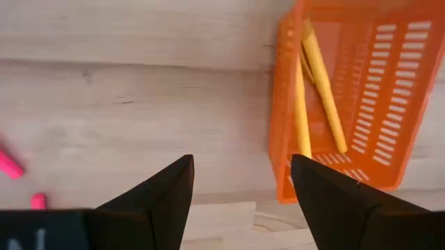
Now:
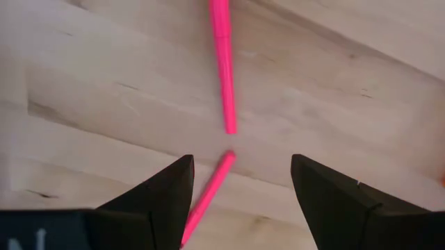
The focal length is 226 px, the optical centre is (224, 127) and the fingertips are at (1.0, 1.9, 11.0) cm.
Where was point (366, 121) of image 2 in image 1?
[143, 124]
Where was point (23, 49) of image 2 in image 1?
out of view
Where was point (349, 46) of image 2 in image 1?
[75, 67]
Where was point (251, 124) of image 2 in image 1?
[37, 162]
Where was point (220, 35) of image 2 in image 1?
out of view
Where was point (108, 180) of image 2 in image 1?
out of view
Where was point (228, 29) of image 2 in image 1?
out of view
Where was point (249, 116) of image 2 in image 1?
[31, 155]
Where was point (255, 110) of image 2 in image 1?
[33, 148]
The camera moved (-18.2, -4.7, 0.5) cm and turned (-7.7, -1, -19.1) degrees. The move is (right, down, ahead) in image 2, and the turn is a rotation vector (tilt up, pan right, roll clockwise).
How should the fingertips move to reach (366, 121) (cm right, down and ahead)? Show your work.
In image 1: (143, 124)
Lens distortion: small
With the camera's turn undone = (143, 124) rotated by (7.7, 1, 19.1) degrees = (156, 68)
Disparity in x = 156 - 366 = -210 px
Pixels from centre = 156 - 224 = -68 px
Depth = (focal length * move right - pixels from centre * move ahead) / disparity = (226 * (-18.2) - (-68) * 0.5) / (-210) = (-4113.2 - (-34)) / (-210) = -4079.2 / (-210) = 19.4 cm
Right of the camera = (x - centre x) * depth / focal length = (366 - 224) * 19.4 / 226 = 12.2 cm
Down from the camera = (y - centre y) * depth / focal length = (121 - 127) * 19.4 / 226 = -0.5 cm
Offset = (right, down, depth) - fingertips = (12.2, -0.5, 19.4) - (1.0, 1.9, 11.0) = (11.2, -2.4, 8.4) cm
Would closing now pinch that exact spot? no
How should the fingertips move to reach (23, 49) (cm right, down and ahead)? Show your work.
In image 1: out of view, so can't triangulate
Depth ≈ 16.5 cm
Right of the camera ≈ -14.8 cm
Down from the camera ≈ -5.8 cm
Offset = (right, down, depth) - fingertips = (-14.8, -5.8, 16.5) - (1.0, 1.9, 11.0) = (-15.8, -7.7, 5.5) cm
Would closing now pinch that exact spot? no
